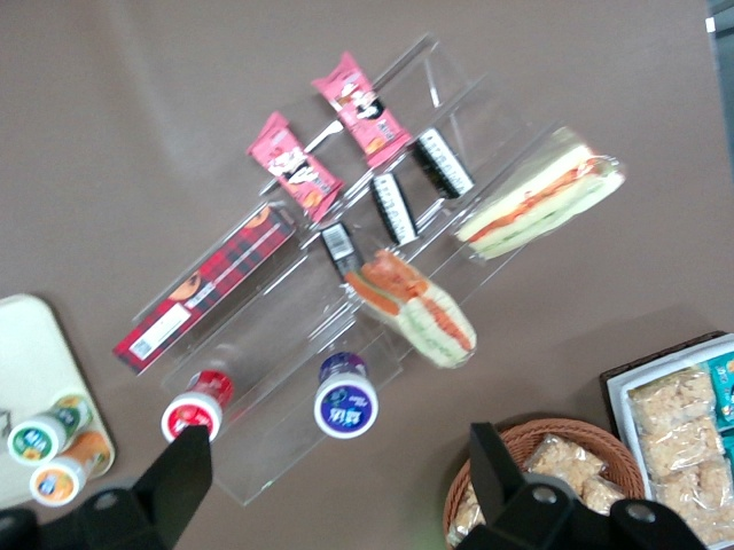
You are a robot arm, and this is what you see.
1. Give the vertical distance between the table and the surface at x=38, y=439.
8.6cm.
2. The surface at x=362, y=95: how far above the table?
6.6cm.
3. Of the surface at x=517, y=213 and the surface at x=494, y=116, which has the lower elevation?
The surface at x=494, y=116.
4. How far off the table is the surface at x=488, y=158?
0.0cm.
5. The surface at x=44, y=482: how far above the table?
9.3cm.
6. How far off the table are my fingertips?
44.5cm.
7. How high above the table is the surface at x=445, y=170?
14.3cm.
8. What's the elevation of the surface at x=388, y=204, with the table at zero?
14.2cm.
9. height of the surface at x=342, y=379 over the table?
22.4cm.
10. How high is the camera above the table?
59.1cm.
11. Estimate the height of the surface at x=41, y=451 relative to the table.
8.7cm.
